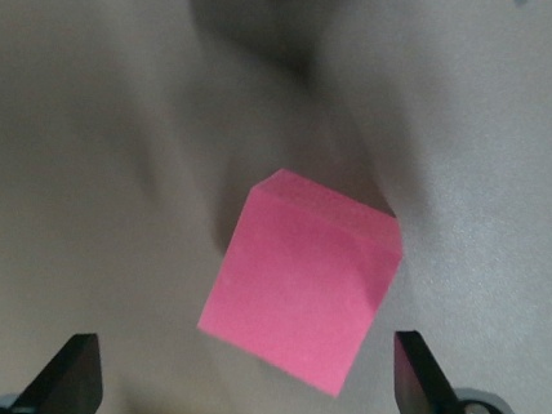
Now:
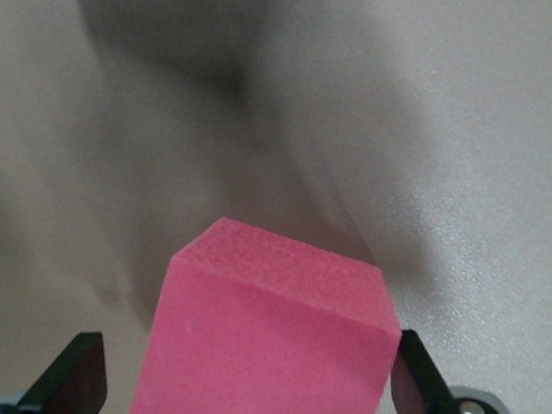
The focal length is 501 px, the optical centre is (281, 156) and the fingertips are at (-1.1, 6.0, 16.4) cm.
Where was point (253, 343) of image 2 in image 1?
[300, 250]
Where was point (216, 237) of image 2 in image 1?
[278, 181]
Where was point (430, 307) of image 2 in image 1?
[433, 254]
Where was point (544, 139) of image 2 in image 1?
[540, 134]
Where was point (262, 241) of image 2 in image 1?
[311, 188]
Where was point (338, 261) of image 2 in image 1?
[366, 209]
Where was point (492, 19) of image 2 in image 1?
[508, 36]
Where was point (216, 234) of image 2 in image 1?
[278, 179]
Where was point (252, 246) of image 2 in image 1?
[304, 190]
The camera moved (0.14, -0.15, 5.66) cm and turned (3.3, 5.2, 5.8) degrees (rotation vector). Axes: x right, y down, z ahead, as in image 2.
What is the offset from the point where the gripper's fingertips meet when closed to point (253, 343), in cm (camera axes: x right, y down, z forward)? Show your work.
Same point in image 1: (300, 250)
Lens distortion: small
With the camera's turn undone = (300, 250) rotated by (-3.3, -5.2, -5.8) degrees = (266, 280)
Disparity in y = 280 - 343 = -63 px
Pixels from centre = 280 - 156 = 124 px
Depth = (focal length * move down - pixels from centre * move ahead) / disparity = (501 * (-0.15) - 124 * 5.66) / (-63) = (-75.15 - 701.84) / (-63) = -776.99 / (-63) = 12.3 cm
Right of the camera = (x - centre x) * depth / focal length = (253 - 281) * 12.3 / 501 = -0.7 cm
Down from the camera = (y - centre y) * depth / focal length = (343 - 156) * 12.3 / 501 = 4.6 cm
Offset = (right, down, depth) - fingertips = (-0.7, 4.6, 12.3) - (-1.1, 6.0, 16.4) = (0.4, -1.4, -4.1) cm
Between the fingers? no
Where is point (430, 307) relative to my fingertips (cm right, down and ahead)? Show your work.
Same point in image 1: (433, 254)
Lens distortion: small
With the camera's turn undone = (433, 254) rotated by (-3.3, -5.2, -5.8) degrees = (396, 268)
Disparity in y = 268 - 307 = -39 px
Pixels from centre = 268 - 156 = 112 px
Depth = (focal length * move down - pixels from centre * move ahead) / disparity = (501 * (-0.15) - 112 * 5.66) / (-39) = (-75.15 - 633.92) / (-39) = -709.07 / (-39) = 18.2 cm
Right of the camera = (x - centre x) * depth / focal length = (430 - 281) * 18.2 / 501 = 5.4 cm
Down from the camera = (y - centre y) * depth / focal length = (307 - 156) * 18.2 / 501 = 5.5 cm
Offset = (right, down, depth) - fingertips = (5.4, 5.5, 18.2) - (-1.1, 6.0, 16.4) = (6.5, -0.5, 1.8) cm
Between the fingers? no
